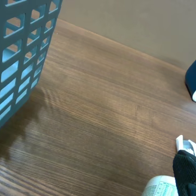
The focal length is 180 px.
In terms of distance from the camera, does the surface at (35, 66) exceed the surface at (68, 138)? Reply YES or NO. NO
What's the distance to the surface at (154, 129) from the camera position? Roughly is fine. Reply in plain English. In this image, the depth of the surface at (154, 129) is roughly 35 centimeters.
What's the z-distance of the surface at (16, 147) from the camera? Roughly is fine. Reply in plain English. The surface at (16, 147) appears at a camera distance of 23 centimeters.
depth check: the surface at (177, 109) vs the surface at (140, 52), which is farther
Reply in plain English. Seen from the camera, of the surface at (177, 109) and the surface at (140, 52) the further one is the surface at (140, 52).
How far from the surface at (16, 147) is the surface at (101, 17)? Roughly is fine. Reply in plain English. The straight-line distance between the surface at (101, 17) and the surface at (16, 147) is 47 centimeters.
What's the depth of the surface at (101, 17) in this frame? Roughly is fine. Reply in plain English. In camera coordinates, the surface at (101, 17) has a depth of 56 centimeters.
